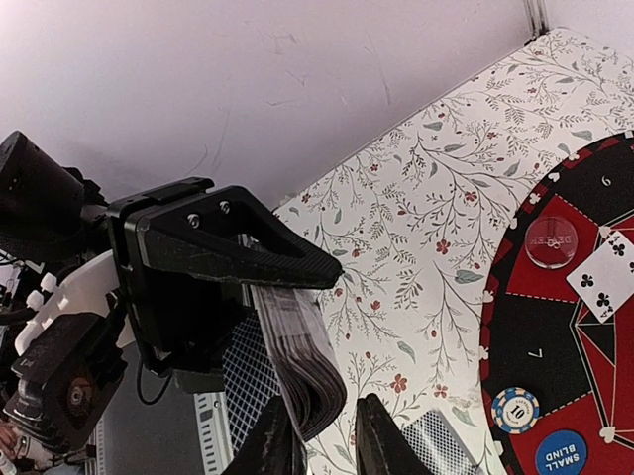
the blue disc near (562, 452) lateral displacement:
right by 211 millimeters
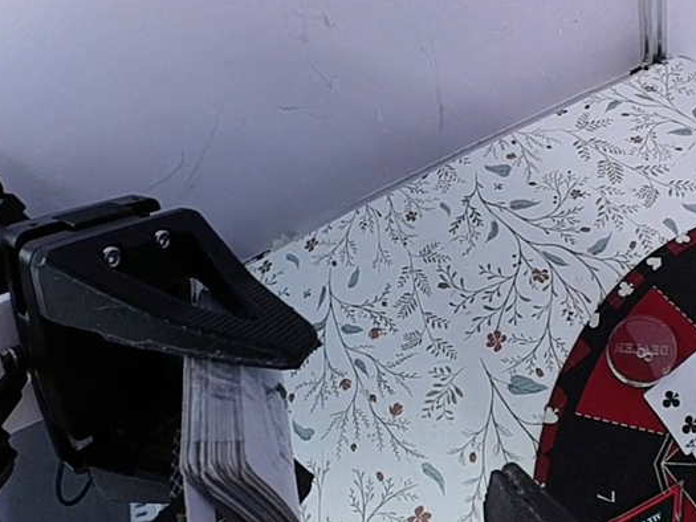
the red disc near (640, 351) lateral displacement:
right by 230 millimeters
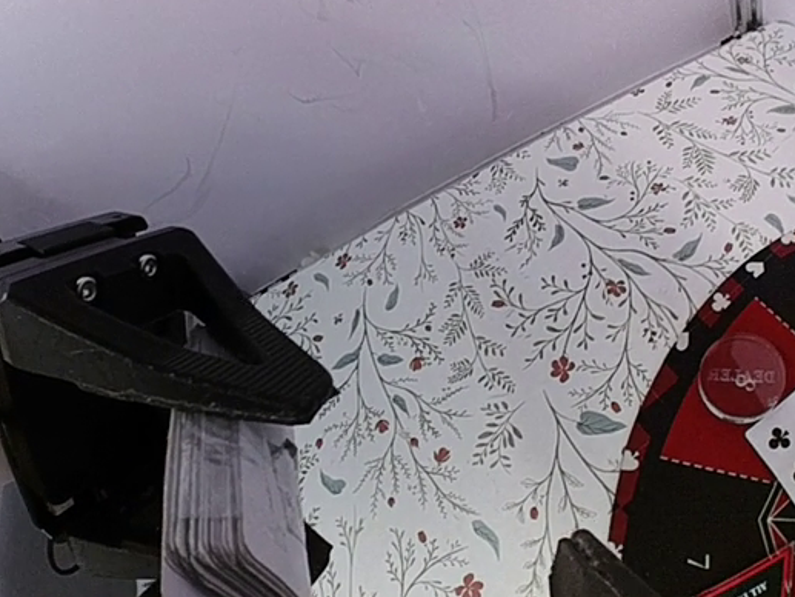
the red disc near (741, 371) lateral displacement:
right by 227 millimeters
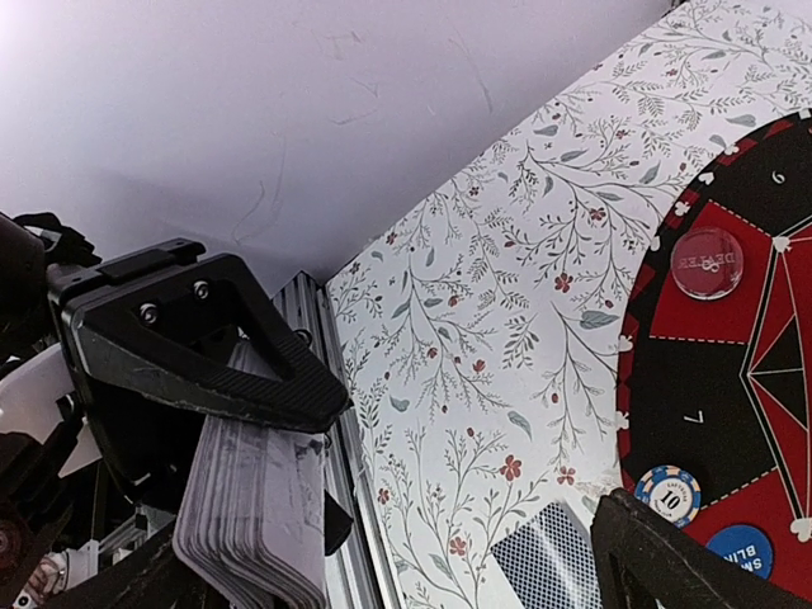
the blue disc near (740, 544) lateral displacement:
right by 202 millimeters
